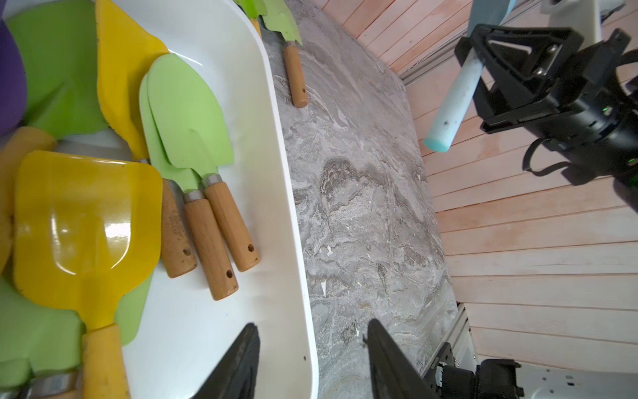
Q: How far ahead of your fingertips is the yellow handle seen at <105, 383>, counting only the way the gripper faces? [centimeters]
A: 0.9 centimeters
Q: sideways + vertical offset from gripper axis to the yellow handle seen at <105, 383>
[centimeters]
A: left by 12.0 centimeters and down by 5.6 centimeters
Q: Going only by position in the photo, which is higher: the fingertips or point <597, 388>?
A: the fingertips
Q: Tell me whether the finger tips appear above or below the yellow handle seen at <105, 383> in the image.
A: above
